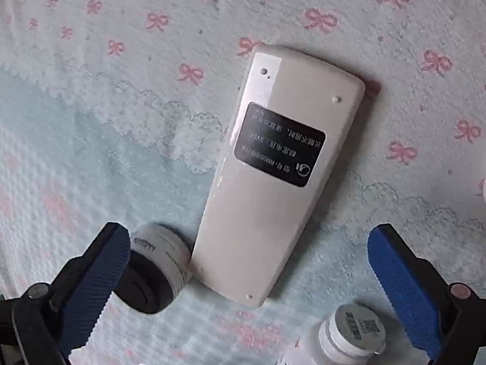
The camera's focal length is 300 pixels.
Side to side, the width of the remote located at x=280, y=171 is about 2.1 inches.
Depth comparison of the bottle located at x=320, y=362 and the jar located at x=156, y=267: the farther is the jar.
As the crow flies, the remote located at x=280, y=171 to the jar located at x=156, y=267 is 3.9 inches.
